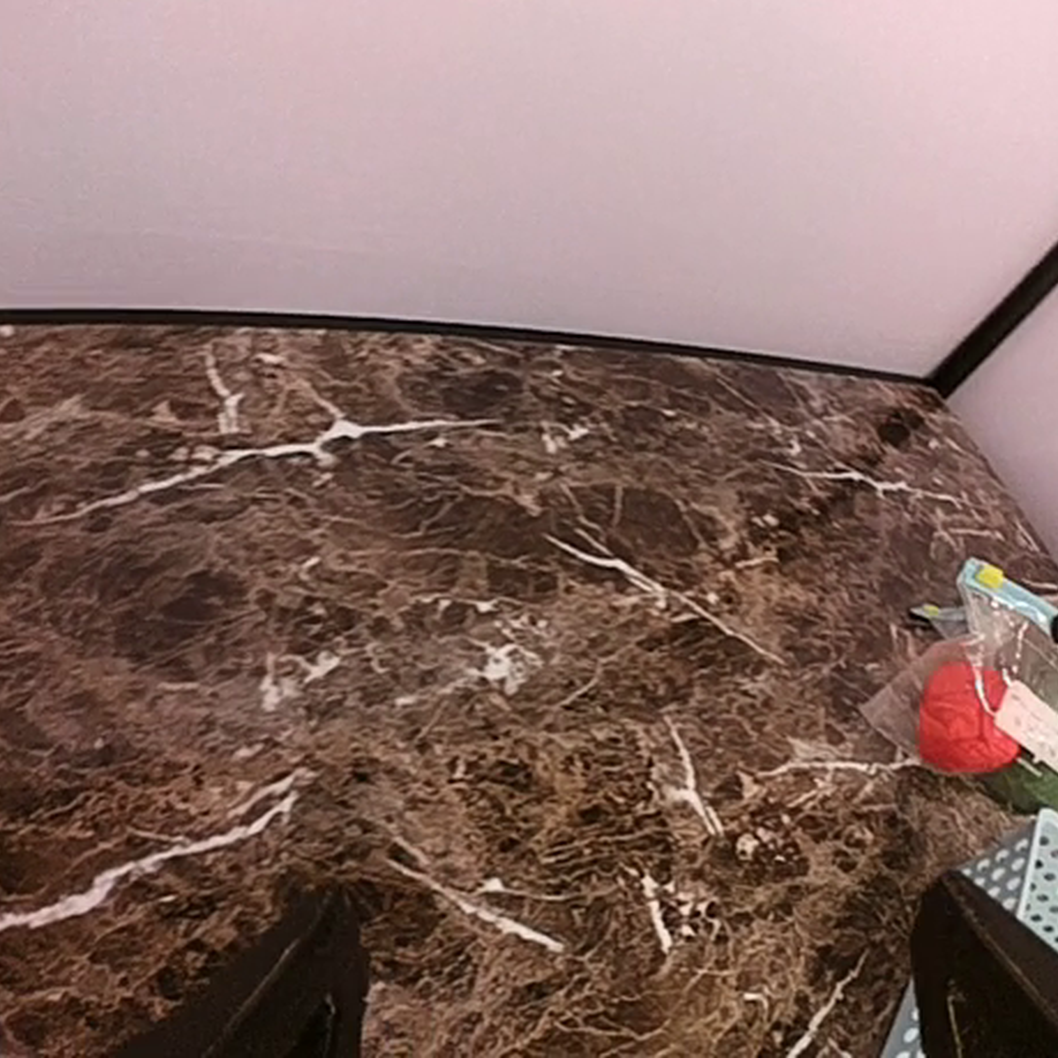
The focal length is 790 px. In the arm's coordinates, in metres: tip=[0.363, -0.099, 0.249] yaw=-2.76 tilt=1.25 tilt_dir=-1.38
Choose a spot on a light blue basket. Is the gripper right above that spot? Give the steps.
Light blue basket: at (1029, 872)
Going straight down, the gripper lands at: (335, 1036)
Error right in the image ≈ 0.323 m
Error up in the image ≈ 0.084 m
Image right, in the arm's axes = (cos(yaw), sin(yaw)) = (cos(-2.76), sin(-2.76)) = (-0.928, -0.372)
Image up, in the arm's axes = (-sin(yaw), cos(yaw)) = (0.372, -0.928)
Move = error right × image right + error up × image up = 0.323 × (-0.928, -0.372) + 0.084 × (0.372, -0.928) = (-0.268, -0.198) m
Goal = tip + move = (0.363, -0.099) + (-0.268, -0.198) = (0.095, -0.297) m
Distance to move = √((-0.268)² + (-0.198)²) = 0.333 m
Lined up (within 0.02 m)? 0.333 ≥ 0.02, so no
